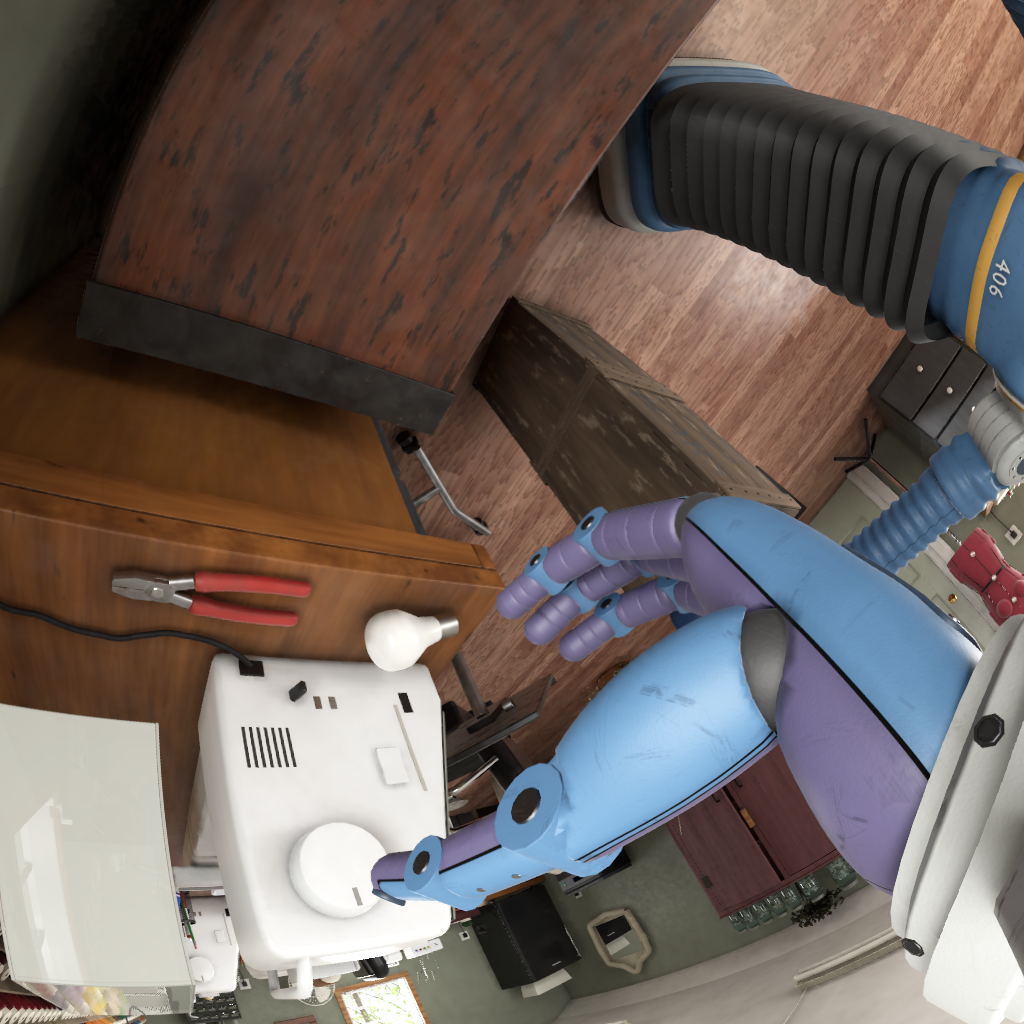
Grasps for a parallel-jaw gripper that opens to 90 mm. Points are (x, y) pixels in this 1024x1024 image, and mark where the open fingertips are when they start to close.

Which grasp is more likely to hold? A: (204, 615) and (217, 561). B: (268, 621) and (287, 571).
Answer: A

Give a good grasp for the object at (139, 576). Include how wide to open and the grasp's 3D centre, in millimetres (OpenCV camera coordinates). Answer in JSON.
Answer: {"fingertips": [[195, 618], [206, 553]], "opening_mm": 81, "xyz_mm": [-258, 63, 378]}

